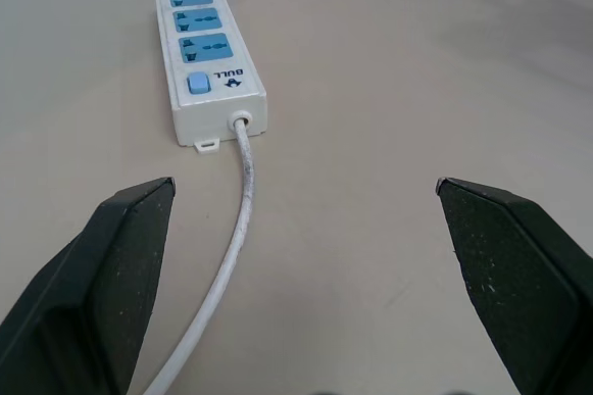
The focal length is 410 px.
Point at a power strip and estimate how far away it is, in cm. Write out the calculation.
Pixel: (215, 85)
Edges: (166, 71), (250, 58)
Apparent size = √((250 - 166)² + (71 - 58)²) = 85 px
Real size ≈ 5.2 cm
Distance from the camera = focal length × real size / apparent size = 410 × 5.2 / 85 = 25.1 cm
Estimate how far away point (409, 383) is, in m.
0.161
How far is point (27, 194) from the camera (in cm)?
22.7
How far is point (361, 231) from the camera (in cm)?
21.4
